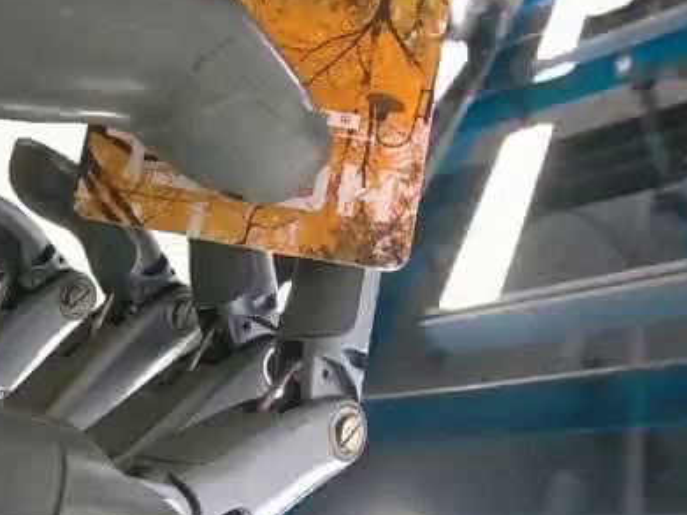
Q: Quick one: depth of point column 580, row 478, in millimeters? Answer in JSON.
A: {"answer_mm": 2048}
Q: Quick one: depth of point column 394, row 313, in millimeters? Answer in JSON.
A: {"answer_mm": 2988}
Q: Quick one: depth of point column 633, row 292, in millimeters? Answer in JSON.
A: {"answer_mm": 2247}
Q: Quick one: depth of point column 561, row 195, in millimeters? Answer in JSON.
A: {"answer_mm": 3306}
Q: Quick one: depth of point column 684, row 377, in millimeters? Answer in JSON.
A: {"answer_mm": 2058}
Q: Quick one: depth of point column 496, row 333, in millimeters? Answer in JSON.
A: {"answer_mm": 2562}
